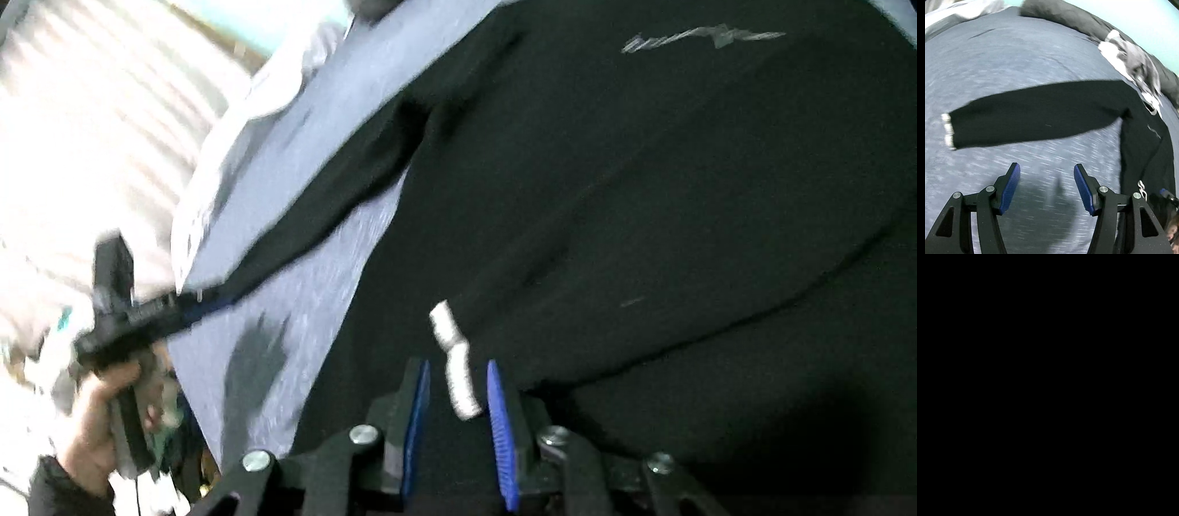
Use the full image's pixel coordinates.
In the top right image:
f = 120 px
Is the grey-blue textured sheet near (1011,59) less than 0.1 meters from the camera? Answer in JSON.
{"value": false}

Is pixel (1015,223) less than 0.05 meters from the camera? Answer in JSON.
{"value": false}

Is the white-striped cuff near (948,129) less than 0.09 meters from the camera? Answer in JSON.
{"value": false}

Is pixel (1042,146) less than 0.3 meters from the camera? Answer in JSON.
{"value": true}

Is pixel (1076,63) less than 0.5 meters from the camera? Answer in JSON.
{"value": true}

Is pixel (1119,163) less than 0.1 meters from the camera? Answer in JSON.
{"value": false}

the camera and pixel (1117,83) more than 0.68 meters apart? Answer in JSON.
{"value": false}

